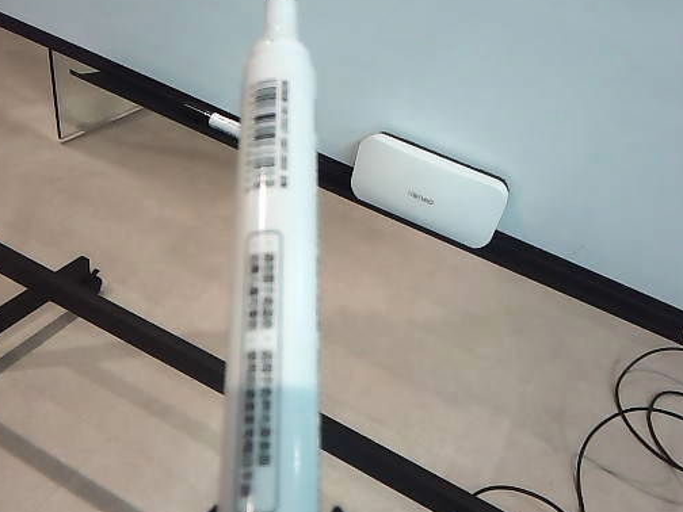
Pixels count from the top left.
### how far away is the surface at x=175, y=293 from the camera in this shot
1.39 metres

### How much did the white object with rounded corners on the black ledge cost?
The photo can't show what it cost.

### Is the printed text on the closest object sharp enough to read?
No, it's too blurry

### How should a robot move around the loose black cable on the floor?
It should steer clear of the loops so that it doesn't snag or drag the cable.

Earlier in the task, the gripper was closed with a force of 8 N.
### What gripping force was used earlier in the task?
8 N

